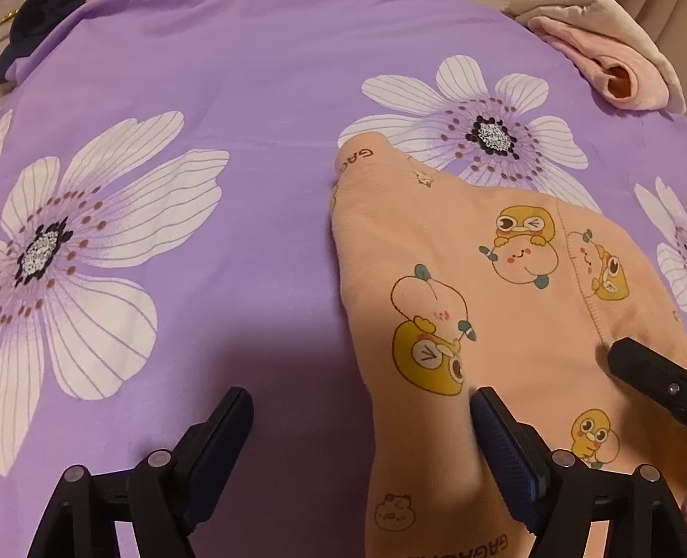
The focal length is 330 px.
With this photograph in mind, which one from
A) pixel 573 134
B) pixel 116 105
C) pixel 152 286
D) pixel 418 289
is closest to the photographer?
pixel 418 289

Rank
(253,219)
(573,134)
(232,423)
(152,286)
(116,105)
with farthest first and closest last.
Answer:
(573,134), (116,105), (253,219), (152,286), (232,423)

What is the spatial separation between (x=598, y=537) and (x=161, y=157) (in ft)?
0.999

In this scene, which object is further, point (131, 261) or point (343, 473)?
point (131, 261)

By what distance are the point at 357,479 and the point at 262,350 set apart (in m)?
0.063

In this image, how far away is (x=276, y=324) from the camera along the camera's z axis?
0.446ft

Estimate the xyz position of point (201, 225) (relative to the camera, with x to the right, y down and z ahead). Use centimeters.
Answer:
(-7.3, -2.8, 15.8)

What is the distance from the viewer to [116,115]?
8.18 inches

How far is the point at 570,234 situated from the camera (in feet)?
0.485

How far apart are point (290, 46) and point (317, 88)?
82mm

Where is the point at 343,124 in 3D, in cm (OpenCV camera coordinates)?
(-0.1, -10.8, 21.4)

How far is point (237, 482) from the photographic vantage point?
101 millimetres

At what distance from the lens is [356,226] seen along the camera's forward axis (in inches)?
4.96

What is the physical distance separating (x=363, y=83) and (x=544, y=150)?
0.548 ft

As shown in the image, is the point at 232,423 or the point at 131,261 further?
the point at 131,261

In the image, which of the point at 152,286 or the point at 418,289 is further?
the point at 152,286

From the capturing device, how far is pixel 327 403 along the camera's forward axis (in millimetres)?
121

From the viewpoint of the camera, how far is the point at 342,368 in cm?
12.9

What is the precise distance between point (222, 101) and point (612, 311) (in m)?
0.289

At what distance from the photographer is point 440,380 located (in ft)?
0.318

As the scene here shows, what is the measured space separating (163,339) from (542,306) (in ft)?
0.560

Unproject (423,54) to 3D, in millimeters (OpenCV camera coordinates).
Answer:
(75, -226, 269)

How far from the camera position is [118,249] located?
0.485 ft
